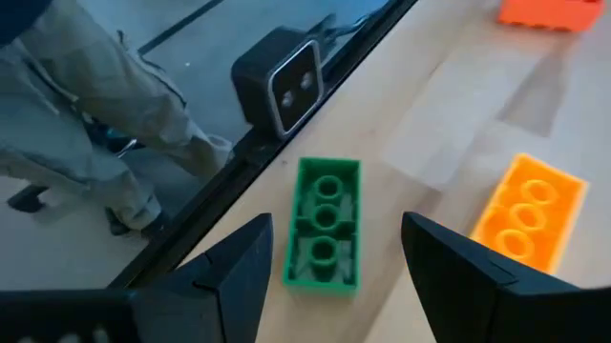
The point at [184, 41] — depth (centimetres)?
164.8 centimetres.
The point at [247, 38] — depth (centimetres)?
164.3 centimetres.
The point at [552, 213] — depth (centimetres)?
13.9 centimetres.
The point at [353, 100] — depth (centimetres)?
21.2 centimetres.
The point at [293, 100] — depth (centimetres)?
17.2 centimetres.
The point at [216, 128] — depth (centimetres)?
127.6 centimetres.
